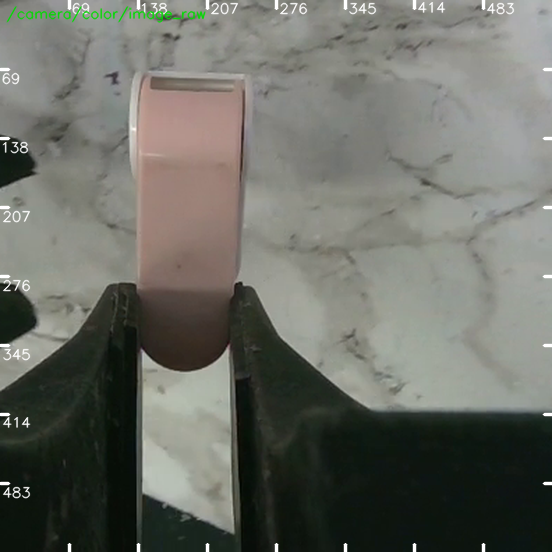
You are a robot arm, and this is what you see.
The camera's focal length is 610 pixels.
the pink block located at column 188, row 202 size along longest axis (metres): 0.07
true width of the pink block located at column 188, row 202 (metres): 0.02
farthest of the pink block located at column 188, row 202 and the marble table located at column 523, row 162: marble table
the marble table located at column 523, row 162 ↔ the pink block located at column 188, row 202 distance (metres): 0.11
